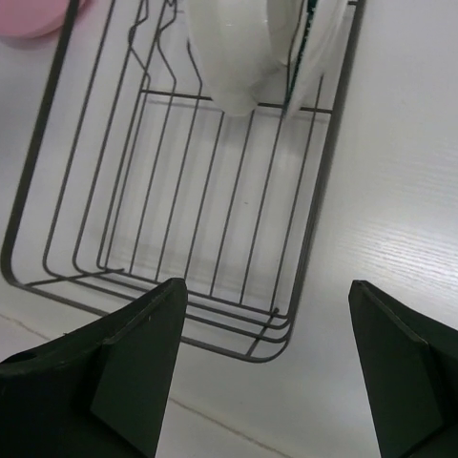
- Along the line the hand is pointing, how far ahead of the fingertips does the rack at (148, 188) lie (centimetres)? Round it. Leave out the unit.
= 22
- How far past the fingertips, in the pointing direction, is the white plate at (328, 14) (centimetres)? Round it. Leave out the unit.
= 18
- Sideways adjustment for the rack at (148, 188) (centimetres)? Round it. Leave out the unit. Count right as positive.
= -13
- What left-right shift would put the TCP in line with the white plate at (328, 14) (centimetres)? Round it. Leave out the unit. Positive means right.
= 4
